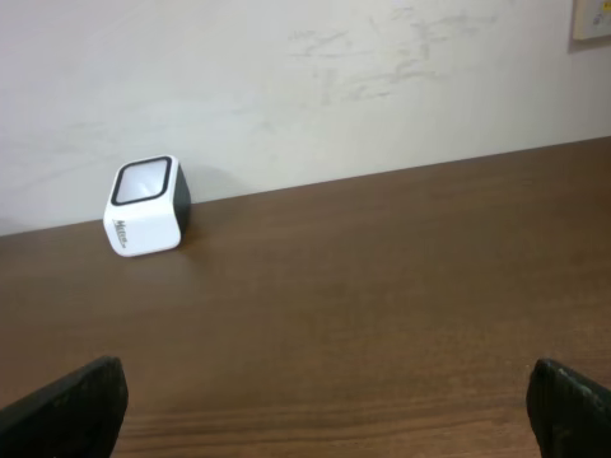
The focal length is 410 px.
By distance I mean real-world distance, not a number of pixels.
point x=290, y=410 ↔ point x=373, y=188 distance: 36.1 centimetres
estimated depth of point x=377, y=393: 29.0 centimetres
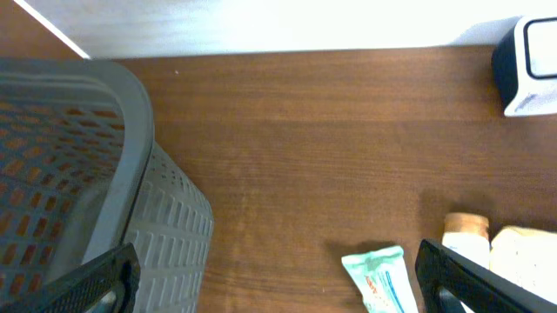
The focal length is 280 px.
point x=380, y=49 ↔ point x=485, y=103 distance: 19.4 centimetres
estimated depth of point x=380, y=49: 51.6 centimetres
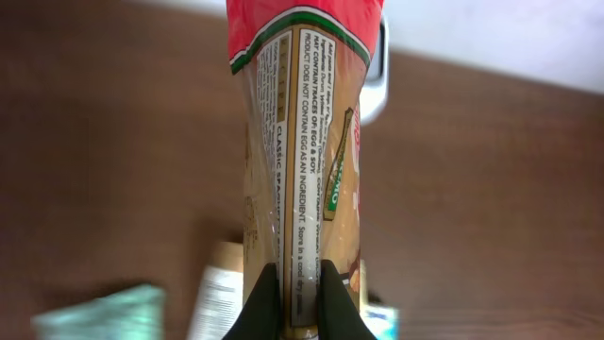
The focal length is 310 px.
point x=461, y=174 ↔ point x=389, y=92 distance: 16.9 centimetres
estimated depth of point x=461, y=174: 47.2 centimetres
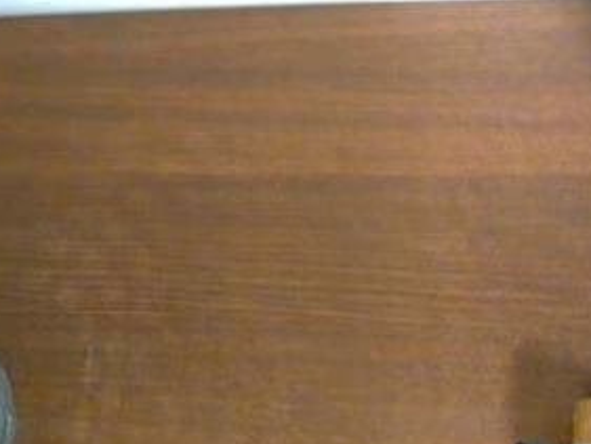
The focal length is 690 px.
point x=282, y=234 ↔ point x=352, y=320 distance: 7.5 centimetres
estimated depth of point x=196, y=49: 53.6 centimetres
